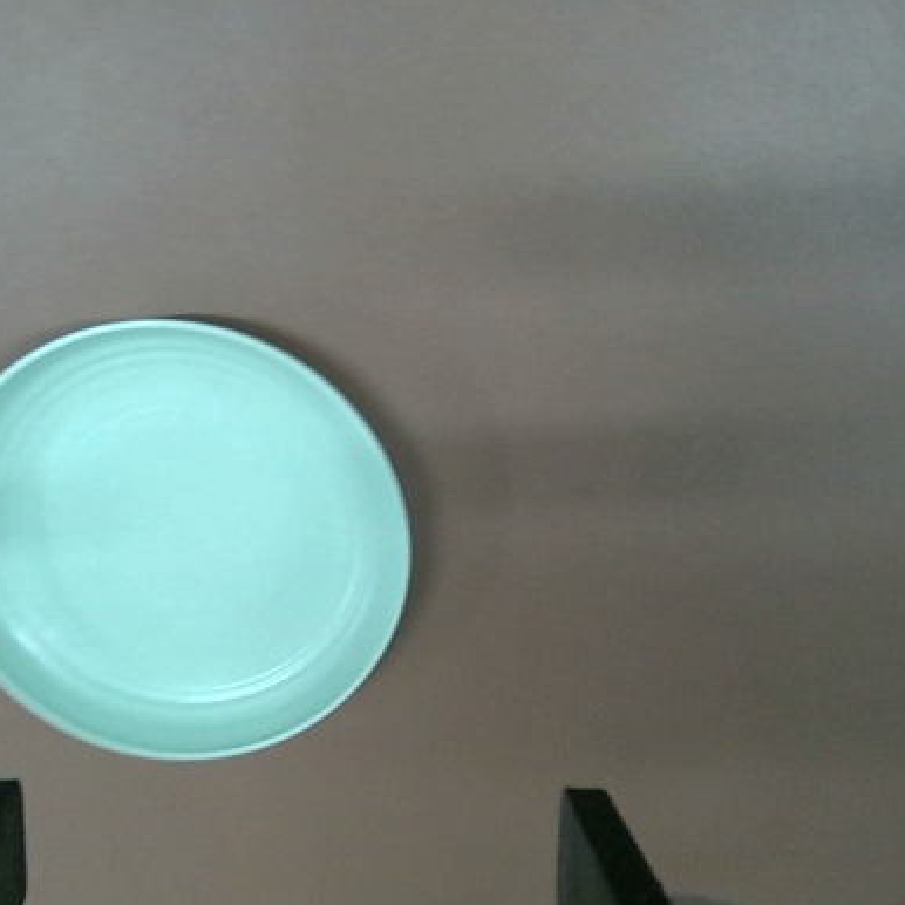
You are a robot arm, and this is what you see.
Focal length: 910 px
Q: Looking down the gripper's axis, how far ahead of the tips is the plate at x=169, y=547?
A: The plate: 24.3 cm.
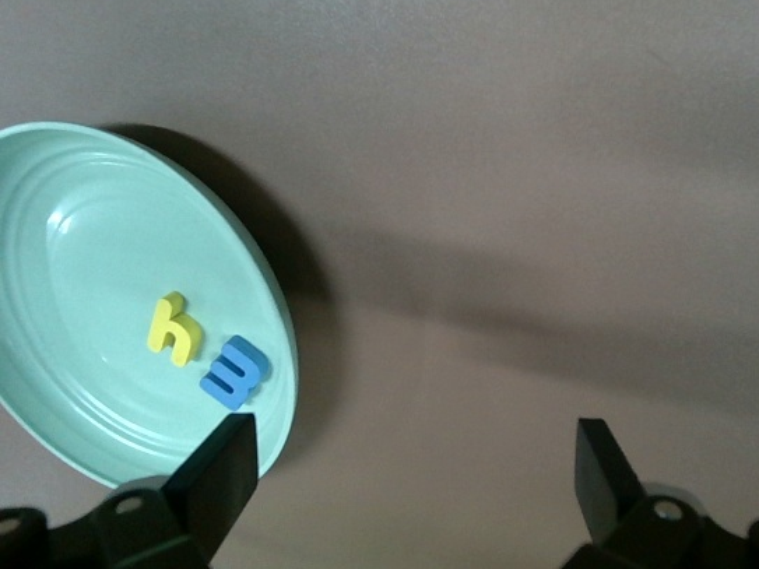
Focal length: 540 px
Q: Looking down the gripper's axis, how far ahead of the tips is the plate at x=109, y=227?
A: The plate: 10.5 cm.
